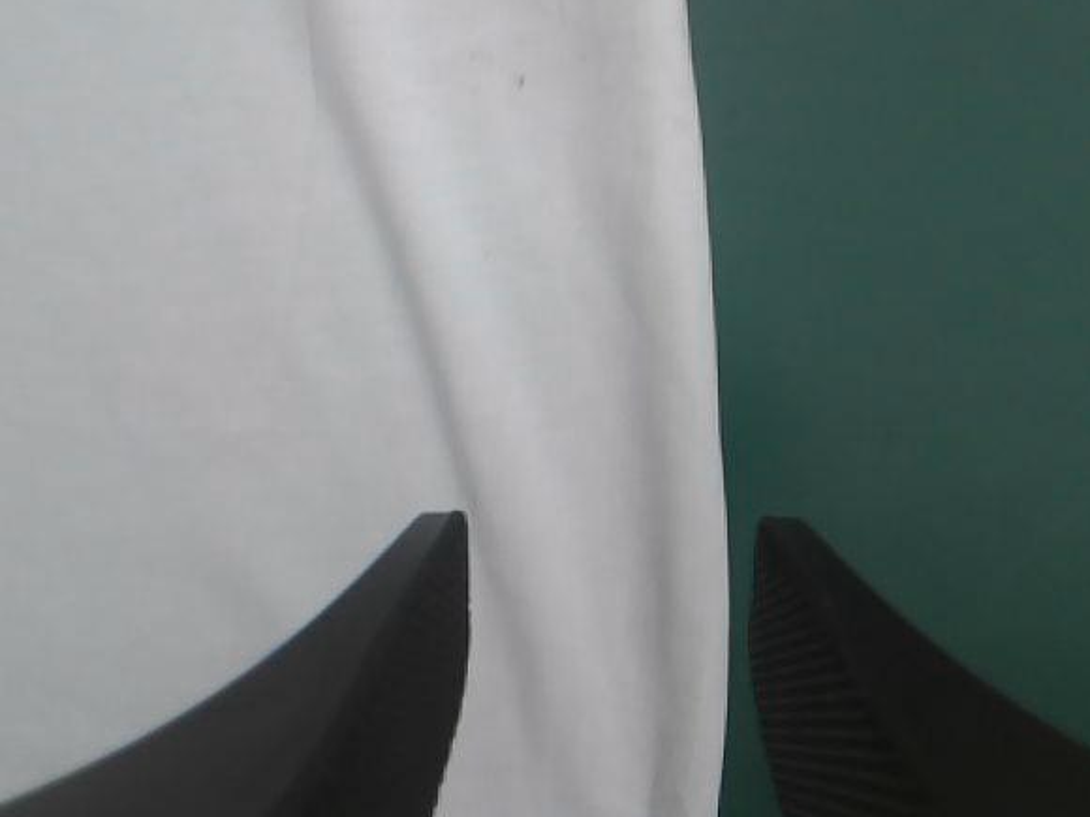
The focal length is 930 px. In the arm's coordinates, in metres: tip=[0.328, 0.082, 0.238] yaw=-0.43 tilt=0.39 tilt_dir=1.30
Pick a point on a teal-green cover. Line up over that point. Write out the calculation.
Teal-green cover: pixel (940, 215)
Spot straight below the gripper: (635, 457)
Offset right in the image ≈ 0.089 m
Offset up in the image ≈ 0.074 m
Image right, in the arm's axes = (cos(yaw), sin(yaw)) = (cos(-0.43), sin(-0.43)) = (0.909, -0.417)
Image up, in the arm's axes = (-sin(yaw), cos(yaw)) = (0.417, 0.909)
Move = offset right × image right + offset up × image up = 0.089 × (0.909, -0.417) + 0.074 × (0.417, 0.909) = (0.112, 0.030) m
New position = tip + move = (0.328, 0.082) + (0.112, 0.030) = (0.440, 0.112) m
Distance to move = √(0.112² + 0.030²) = 0.116 m
Already lined up (within 0.02 m)? 0.116 ≥ 0.02, so no
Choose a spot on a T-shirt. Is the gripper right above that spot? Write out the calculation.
T-shirt: pixel (284, 215)
Spot straight below the gripper: (635, 457)
Offset right in the image ≈ -0.108 m
Offset up in the image ≈ 0.072 m
Image right, in the arm's axes = (cos(yaw), sin(yaw)) = (cos(-0.43), sin(-0.43)) = (0.909, -0.417)
Image up, in the arm's axes = (-sin(yaw), cos(yaw)) = (0.417, 0.909)
Move = offset right × image right + offset up × image up = -0.108 × (0.909, -0.417) + 0.072 × (0.417, 0.909) = (-0.068, 0.110) m
New position = tip + move = (0.328, 0.082) + (-0.068, 0.110) = (0.260, 0.192) m
Distance to move = √((-0.068)² + 0.110²) = 0.129 m
Lined up (within 0.02 m)? 0.129 ≥ 0.02, so no
